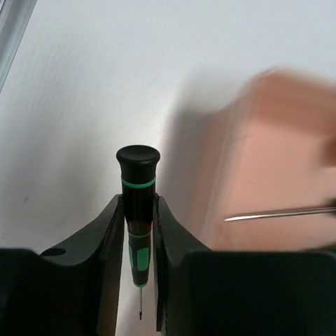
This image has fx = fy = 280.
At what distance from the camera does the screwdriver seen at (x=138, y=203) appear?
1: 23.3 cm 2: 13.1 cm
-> 2
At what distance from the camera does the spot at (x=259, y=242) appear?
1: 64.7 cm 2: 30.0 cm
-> 2
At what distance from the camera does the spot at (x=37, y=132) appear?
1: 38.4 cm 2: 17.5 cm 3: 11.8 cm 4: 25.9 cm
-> 4
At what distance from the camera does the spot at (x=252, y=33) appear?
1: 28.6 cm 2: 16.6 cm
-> 1
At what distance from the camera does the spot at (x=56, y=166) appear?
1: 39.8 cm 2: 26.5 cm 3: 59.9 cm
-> 2
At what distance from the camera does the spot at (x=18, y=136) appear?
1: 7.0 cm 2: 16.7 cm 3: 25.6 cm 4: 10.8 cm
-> 3
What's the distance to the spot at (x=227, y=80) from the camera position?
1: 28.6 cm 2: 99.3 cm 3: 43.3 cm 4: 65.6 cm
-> 1
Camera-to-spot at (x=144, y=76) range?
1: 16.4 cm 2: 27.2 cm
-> 2
